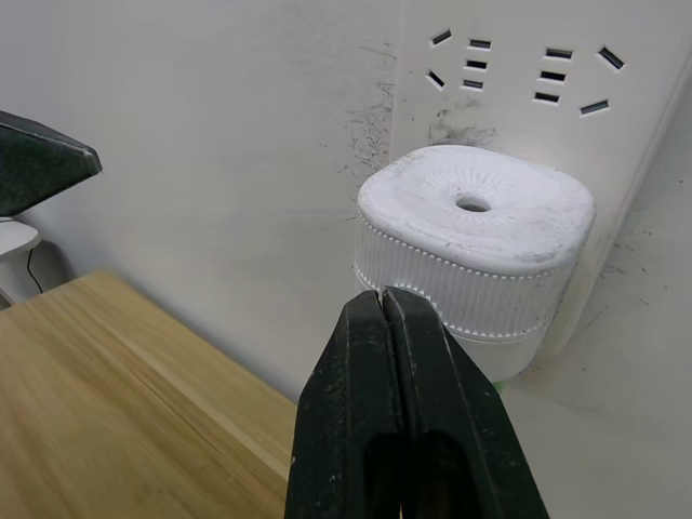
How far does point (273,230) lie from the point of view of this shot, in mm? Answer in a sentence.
In this image, the depth of point (273,230) is roughly 288 millimeters.
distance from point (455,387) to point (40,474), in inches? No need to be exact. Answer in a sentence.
The vector from point (455,387) to point (40,474) has a length of 15 inches.
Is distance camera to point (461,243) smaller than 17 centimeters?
Yes
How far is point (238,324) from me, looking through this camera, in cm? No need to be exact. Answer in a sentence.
Measured from the camera, point (238,324) is 39 centimeters away.
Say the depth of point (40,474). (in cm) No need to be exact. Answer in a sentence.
From where the picture was taken, point (40,474) is about 31 centimeters away.
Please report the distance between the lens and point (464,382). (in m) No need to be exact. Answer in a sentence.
The camera is separated from point (464,382) by 0.07 meters.
